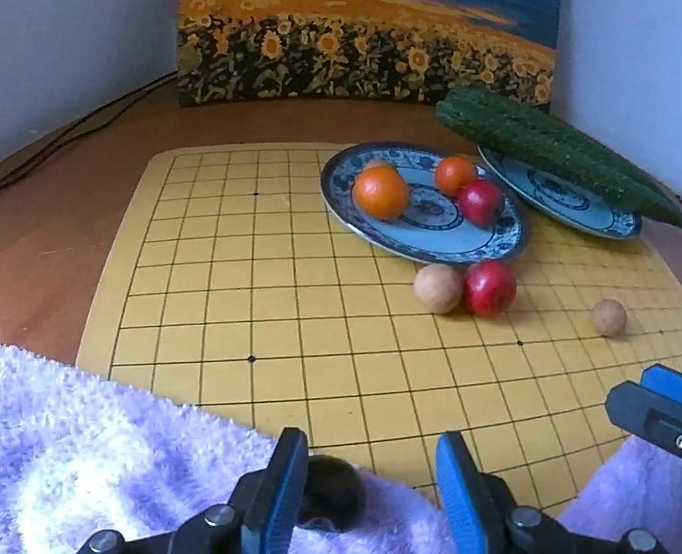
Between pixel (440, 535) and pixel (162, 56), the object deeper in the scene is pixel (162, 56).
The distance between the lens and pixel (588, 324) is twenty-two centimetres.
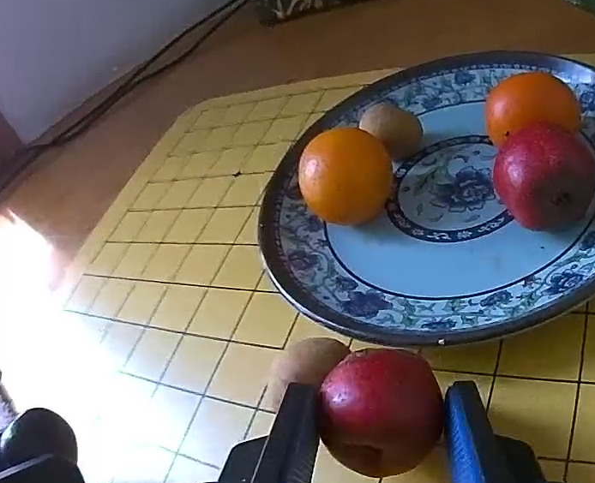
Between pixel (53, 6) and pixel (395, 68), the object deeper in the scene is pixel (53, 6).
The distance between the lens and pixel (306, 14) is forty centimetres.
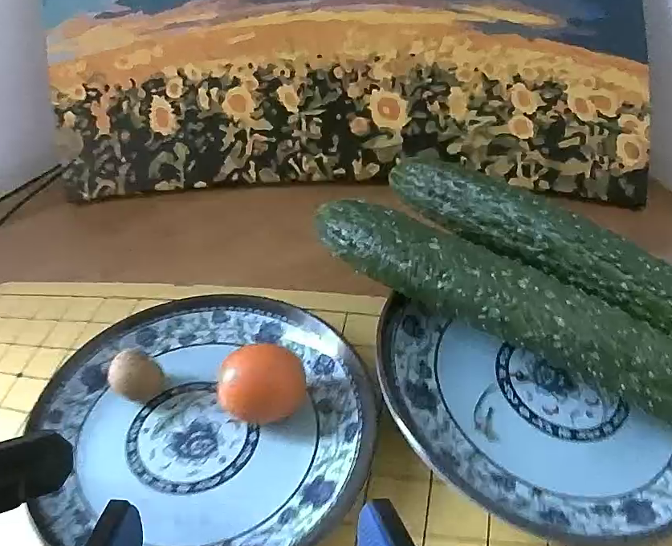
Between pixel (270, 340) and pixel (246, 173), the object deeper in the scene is pixel (246, 173).
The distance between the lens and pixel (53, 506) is fifteen centimetres.
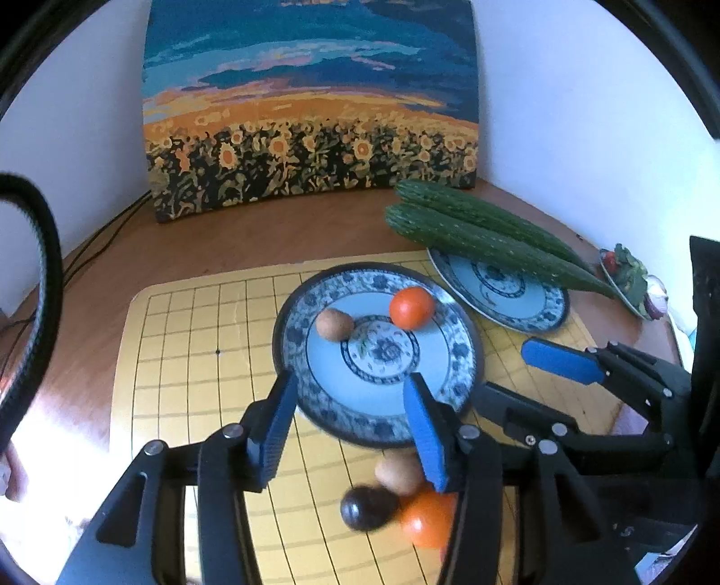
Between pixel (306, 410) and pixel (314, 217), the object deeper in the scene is pixel (314, 217).
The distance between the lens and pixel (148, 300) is twenty centimetres.
